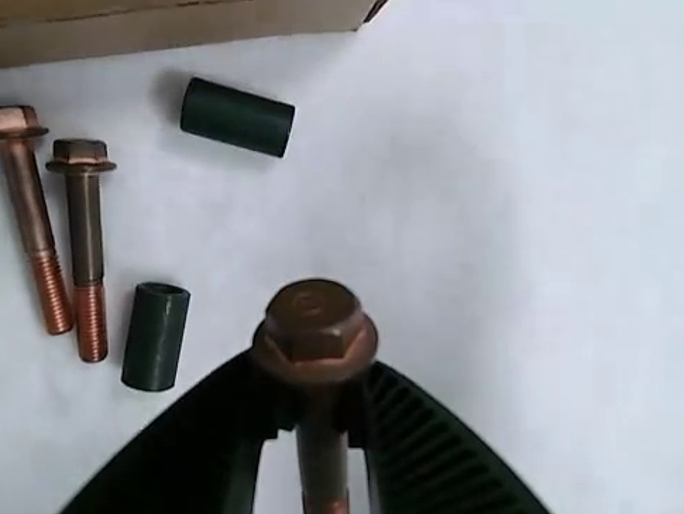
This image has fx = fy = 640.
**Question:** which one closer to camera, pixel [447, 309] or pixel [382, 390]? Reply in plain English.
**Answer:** Pixel [382, 390] sits closer.

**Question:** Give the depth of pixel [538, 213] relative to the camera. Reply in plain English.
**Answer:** 0.246m, roughly.

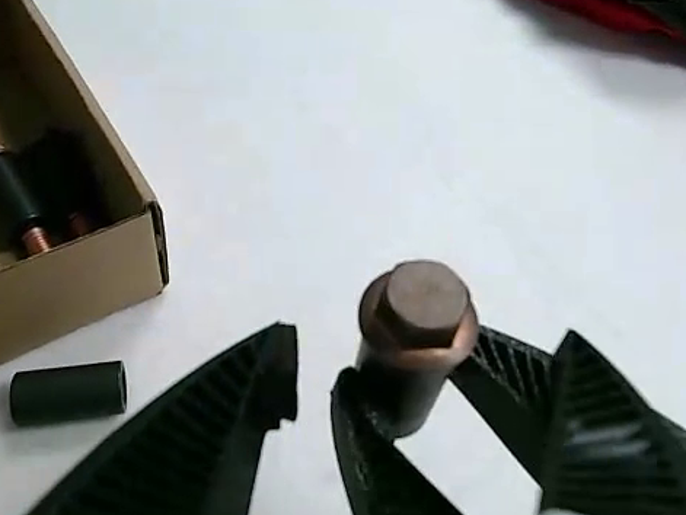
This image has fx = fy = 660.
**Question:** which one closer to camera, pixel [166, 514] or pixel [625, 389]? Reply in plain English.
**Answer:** Pixel [166, 514] sits closer.

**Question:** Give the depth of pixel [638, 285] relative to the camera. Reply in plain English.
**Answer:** 0.303m, roughly.

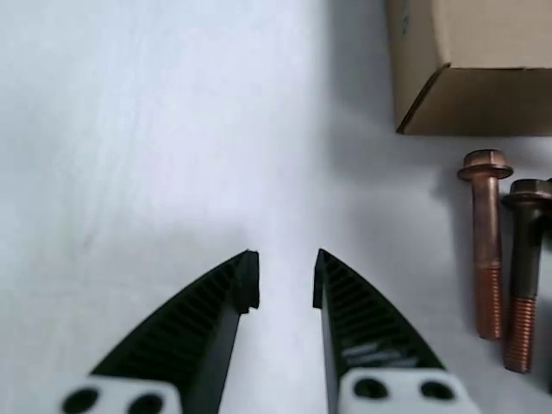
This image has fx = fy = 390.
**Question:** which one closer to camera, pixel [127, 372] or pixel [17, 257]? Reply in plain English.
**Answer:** Pixel [127, 372] sits closer.

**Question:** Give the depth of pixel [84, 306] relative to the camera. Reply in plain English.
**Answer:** 0.165m, roughly.

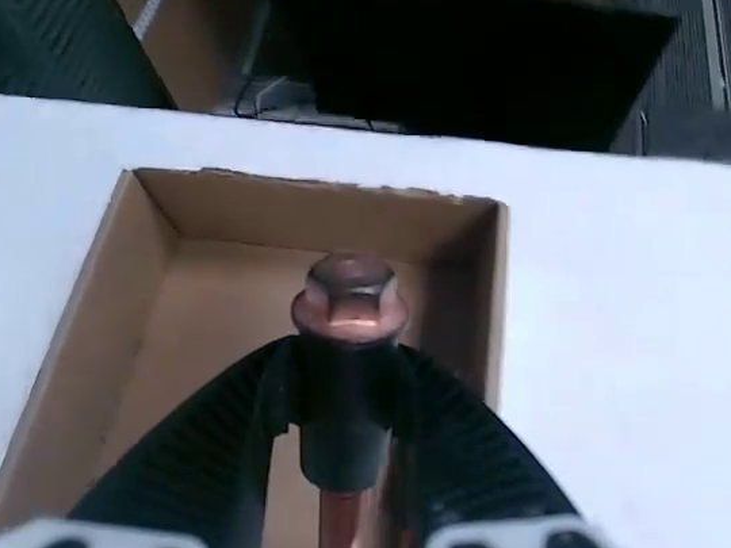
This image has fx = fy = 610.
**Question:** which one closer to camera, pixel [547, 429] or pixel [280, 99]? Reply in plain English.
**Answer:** Pixel [547, 429] sits closer.

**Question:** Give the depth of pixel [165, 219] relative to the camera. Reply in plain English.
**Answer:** 0.279m, roughly.

